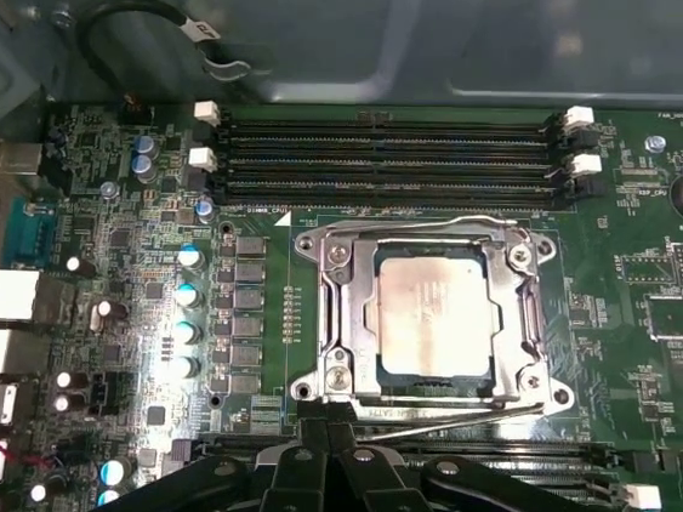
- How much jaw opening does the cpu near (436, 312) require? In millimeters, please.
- 45 mm
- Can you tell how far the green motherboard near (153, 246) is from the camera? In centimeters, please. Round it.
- 19 cm
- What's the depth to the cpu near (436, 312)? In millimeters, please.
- 178 mm
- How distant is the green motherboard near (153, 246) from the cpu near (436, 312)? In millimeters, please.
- 114 mm
